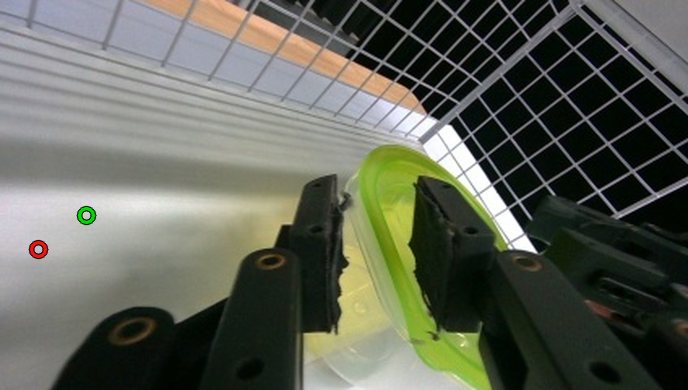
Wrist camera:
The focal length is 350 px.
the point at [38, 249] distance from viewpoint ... 10.1 centimeters
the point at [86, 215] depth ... 11.5 centimeters
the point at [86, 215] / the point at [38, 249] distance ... 1.7 centimeters
